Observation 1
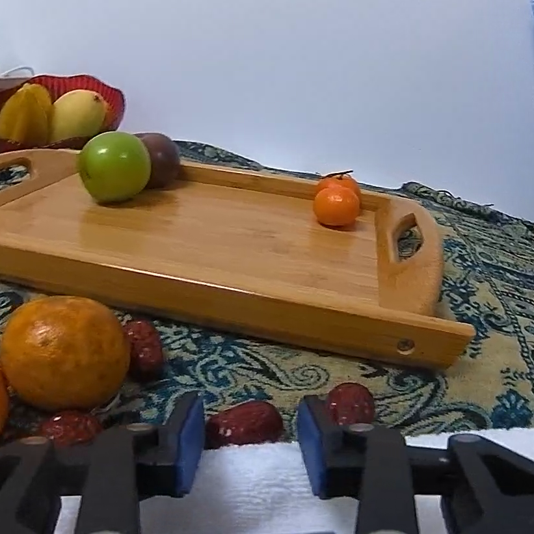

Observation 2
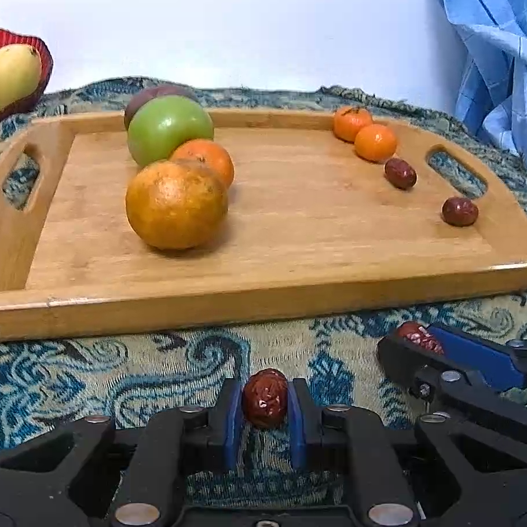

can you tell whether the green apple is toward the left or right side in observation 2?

left

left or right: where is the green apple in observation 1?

left

